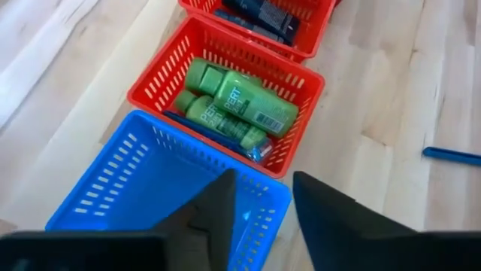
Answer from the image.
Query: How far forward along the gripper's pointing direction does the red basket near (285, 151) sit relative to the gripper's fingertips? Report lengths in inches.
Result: about 4.3in
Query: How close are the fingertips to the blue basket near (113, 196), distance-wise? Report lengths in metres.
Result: about 0.176m
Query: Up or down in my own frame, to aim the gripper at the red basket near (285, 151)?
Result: down
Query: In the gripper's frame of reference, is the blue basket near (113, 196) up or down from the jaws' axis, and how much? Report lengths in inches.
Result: 2.8in down
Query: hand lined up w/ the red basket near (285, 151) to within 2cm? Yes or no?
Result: no
